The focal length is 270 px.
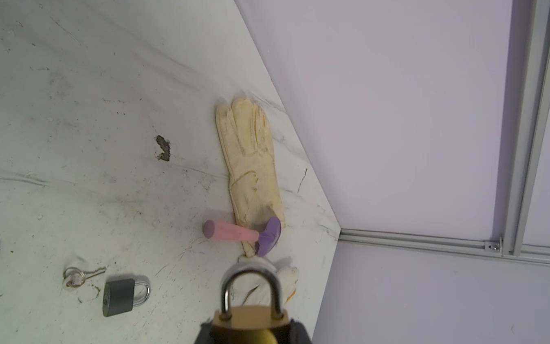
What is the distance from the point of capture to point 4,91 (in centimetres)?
21.4

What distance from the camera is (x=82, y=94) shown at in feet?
0.87

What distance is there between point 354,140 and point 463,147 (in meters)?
0.19

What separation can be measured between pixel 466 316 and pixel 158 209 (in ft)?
2.29

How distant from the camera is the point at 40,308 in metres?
0.23

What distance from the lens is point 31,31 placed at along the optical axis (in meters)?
0.23

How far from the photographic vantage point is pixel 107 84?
0.939 ft

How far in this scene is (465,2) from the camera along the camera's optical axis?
0.39m

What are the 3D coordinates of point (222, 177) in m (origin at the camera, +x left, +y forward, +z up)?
(0.084, 0.428, -0.009)

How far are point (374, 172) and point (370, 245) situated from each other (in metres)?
0.27

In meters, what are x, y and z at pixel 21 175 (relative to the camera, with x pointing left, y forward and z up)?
(0.219, 0.221, -0.003)

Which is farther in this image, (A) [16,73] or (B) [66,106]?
(B) [66,106]

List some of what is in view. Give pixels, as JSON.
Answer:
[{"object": "shackle", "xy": [253, 287]}]

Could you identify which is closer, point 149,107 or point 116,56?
point 116,56

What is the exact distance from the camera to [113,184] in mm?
286

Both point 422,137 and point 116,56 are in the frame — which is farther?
point 422,137

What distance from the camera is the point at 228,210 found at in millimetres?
436

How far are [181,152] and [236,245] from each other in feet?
0.57
